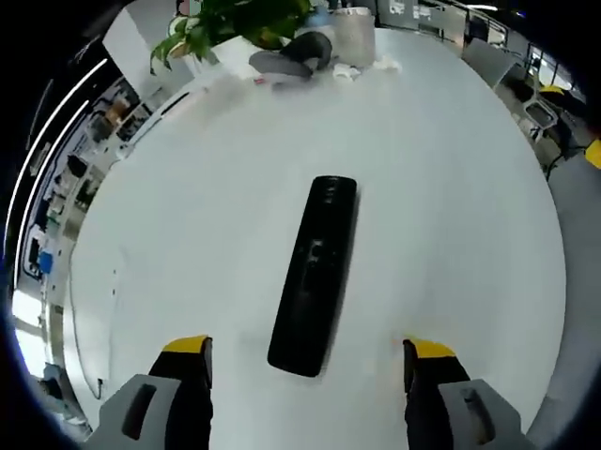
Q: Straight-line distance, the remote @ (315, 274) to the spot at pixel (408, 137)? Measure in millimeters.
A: 179mm.
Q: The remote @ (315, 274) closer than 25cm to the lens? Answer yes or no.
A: Yes.
